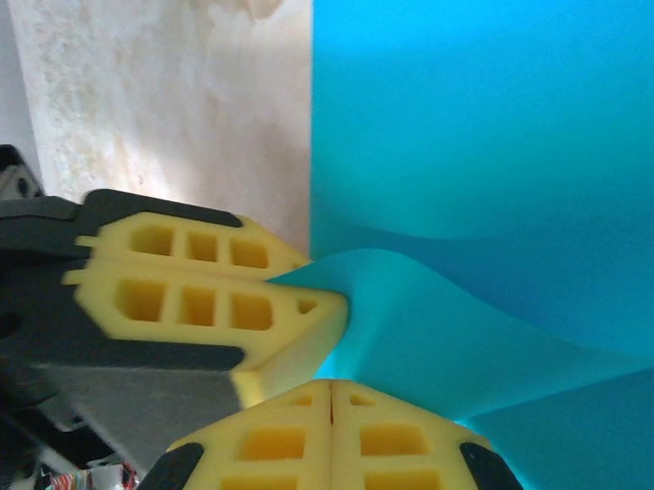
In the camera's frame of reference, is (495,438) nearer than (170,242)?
Yes

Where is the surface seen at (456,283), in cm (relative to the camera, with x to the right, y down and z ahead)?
(2.8, 0.7, 8.6)

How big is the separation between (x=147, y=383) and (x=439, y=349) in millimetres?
59

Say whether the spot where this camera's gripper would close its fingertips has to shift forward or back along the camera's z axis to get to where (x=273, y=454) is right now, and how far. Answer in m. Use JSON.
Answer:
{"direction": "back", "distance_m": 0.020}

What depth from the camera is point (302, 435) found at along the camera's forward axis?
0.068 metres

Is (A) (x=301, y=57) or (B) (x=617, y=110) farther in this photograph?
(A) (x=301, y=57)

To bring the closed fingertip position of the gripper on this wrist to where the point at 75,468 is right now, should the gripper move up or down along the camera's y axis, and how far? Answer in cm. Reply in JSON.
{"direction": "down", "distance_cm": 2.3}

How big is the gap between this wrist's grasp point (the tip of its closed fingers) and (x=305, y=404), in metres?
0.014

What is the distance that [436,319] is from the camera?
0.287 ft

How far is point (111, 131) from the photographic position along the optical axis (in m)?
0.252

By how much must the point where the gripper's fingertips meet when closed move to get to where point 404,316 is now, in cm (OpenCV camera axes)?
(1.7, -2.0, 0.0)

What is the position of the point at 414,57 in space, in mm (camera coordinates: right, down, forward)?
(18, -40, 84)

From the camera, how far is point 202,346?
0.082 meters

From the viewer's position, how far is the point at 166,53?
6.76 inches

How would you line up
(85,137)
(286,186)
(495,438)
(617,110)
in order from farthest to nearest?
(85,137), (286,186), (495,438), (617,110)

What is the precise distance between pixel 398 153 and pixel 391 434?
0.059 metres

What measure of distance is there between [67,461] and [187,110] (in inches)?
5.11

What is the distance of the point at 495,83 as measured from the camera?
7.2 cm

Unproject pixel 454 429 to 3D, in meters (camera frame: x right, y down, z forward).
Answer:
(0.022, 0.031, 0.068)

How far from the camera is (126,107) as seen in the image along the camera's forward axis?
222mm

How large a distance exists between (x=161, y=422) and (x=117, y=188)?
22.3cm

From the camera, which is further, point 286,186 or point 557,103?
point 286,186

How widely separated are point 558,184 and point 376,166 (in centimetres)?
4.1

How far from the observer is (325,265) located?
0.340ft

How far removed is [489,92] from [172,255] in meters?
0.078

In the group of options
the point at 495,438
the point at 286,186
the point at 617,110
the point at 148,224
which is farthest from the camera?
the point at 286,186

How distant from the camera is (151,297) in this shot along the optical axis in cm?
9.1
